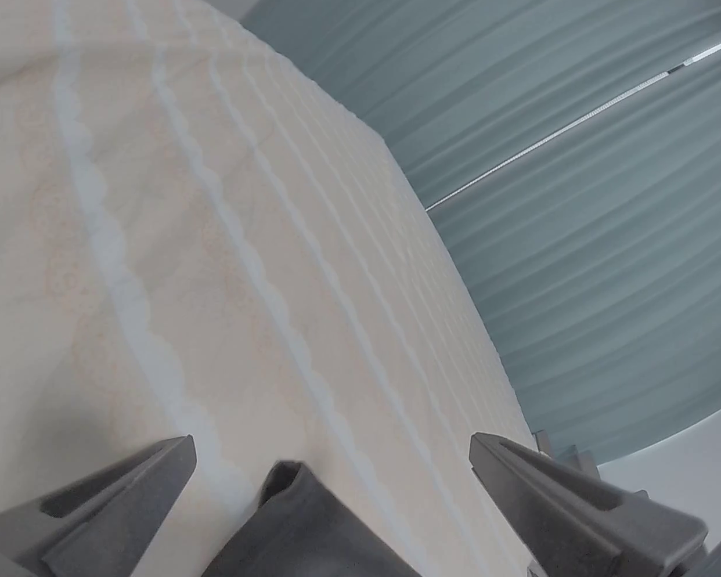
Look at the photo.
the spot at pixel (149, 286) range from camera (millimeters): 103
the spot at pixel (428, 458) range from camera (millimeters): 236
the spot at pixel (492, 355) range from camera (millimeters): 902
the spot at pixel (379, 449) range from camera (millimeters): 185
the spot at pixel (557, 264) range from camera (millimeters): 1189
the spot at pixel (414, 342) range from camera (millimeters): 328
